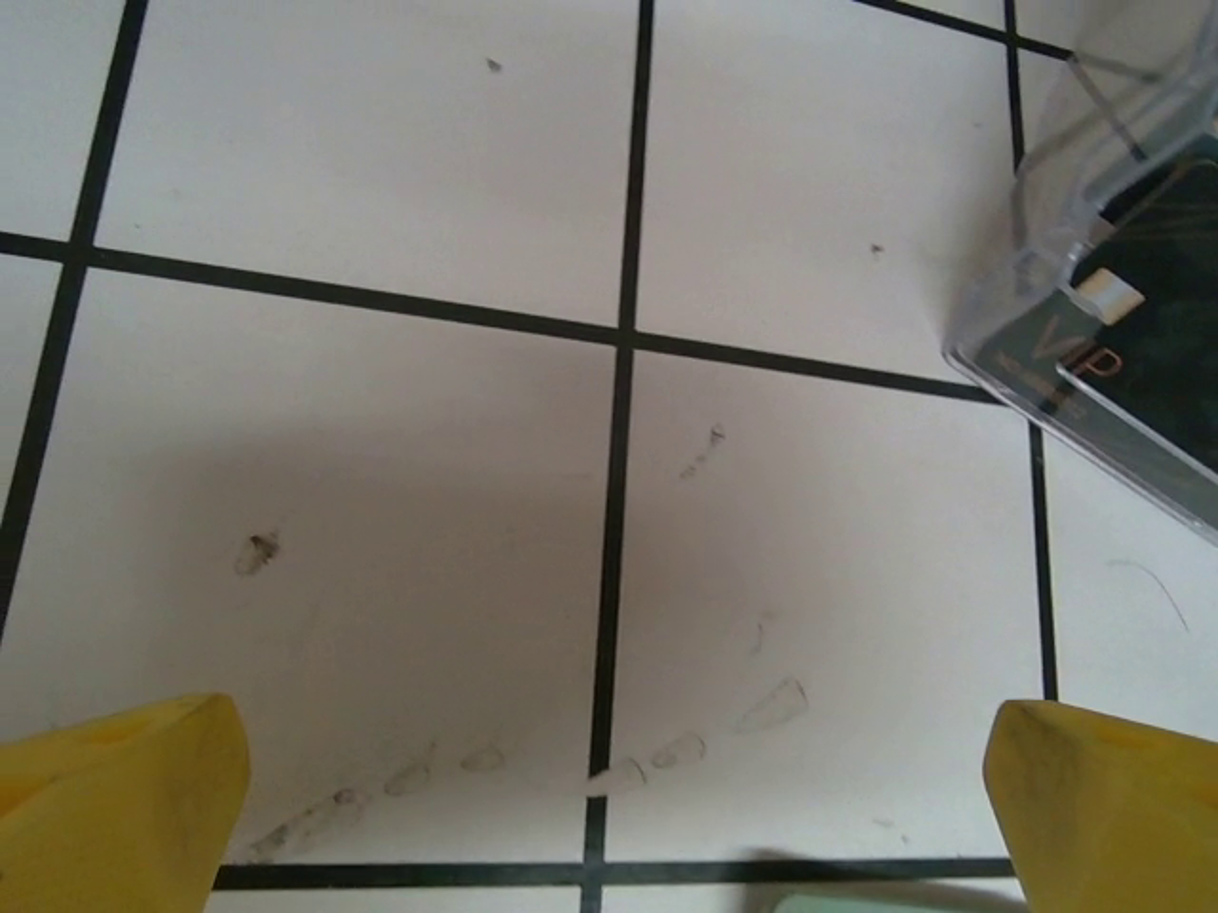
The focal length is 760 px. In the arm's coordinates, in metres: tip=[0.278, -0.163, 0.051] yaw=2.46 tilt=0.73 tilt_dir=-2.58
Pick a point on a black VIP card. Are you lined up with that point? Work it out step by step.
Black VIP card: at (1148, 280)
Going straight down, the gripper lands at: (546, 702)
Error right in the picture ≈ 0.111 m
Error up in the picture ≈ 0.080 m
Picture right, in the arm's axes = (cos(yaw), sin(yaw)) = (cos(2.46), sin(2.46)) = (-0.777, 0.630)
Picture up, in the arm's axes = (-sin(yaw), cos(yaw)) = (-0.630, -0.777)
Move = error right · picture right + error up · picture up = 0.111 · (-0.777, 0.630) + 0.080 · (-0.630, -0.777) = (-0.137, 0.008) m
Target = tip + move = (0.278, -0.163) + (-0.137, 0.008) = (0.141, -0.155) m
Length of the move = √((-0.137)² + 0.008²) = 0.137 m
Lined up (within 0.02 m)? 0.137 ≥ 0.02, so no
